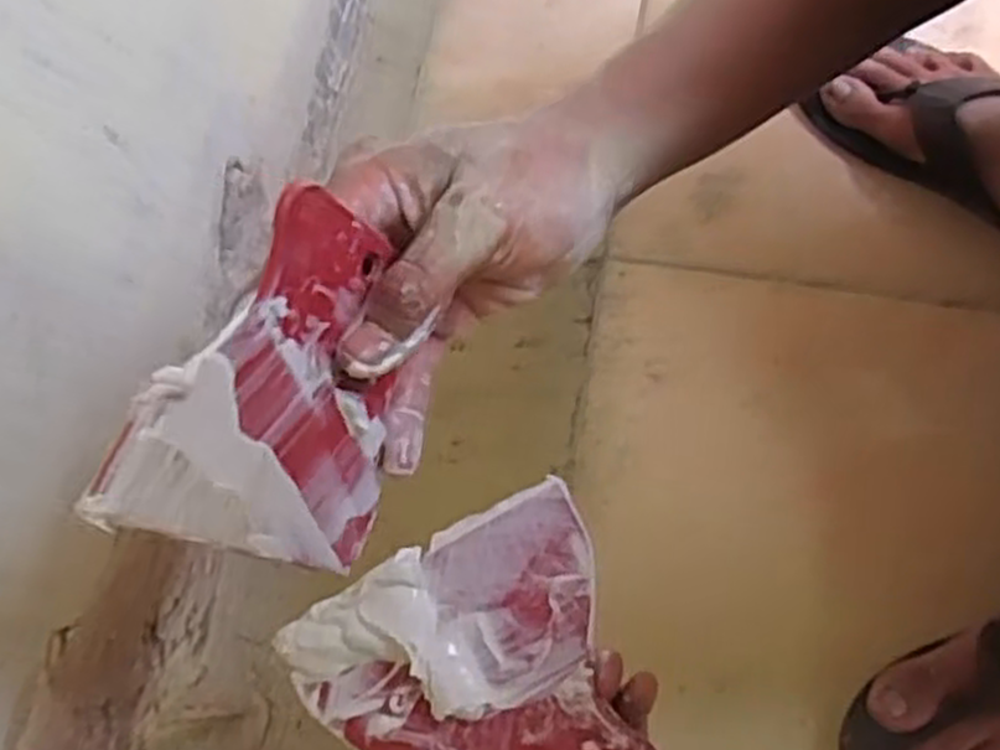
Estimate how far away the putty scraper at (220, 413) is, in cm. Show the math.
Edge pixels: (326, 189), (136, 532)
Actual size ≈ 12.7 cm
Size in the image = √((326 − 136)² + (532 − 189)²) = 392 px
Focal length ≈ 960 px
Depth = focal length × actual size ÷ size in the image = 960 × 12.7 ÷ 392 = 31.1 cm
